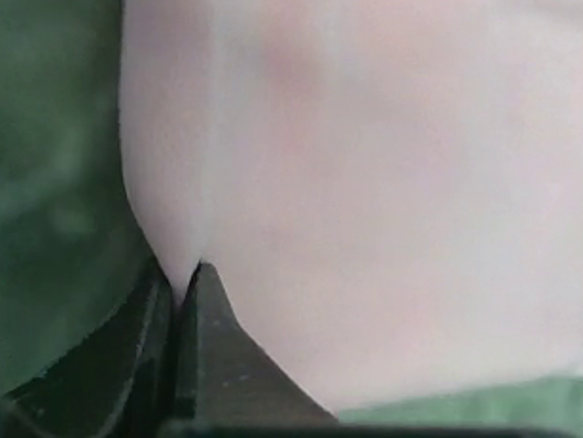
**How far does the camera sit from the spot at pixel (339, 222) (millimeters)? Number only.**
195

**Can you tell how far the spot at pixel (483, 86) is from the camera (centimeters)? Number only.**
20.7

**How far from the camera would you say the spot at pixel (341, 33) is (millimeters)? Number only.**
174

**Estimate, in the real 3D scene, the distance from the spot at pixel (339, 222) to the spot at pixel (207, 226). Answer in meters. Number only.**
0.039

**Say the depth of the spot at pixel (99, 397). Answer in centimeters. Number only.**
7.9

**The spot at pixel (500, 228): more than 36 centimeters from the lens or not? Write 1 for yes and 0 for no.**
0

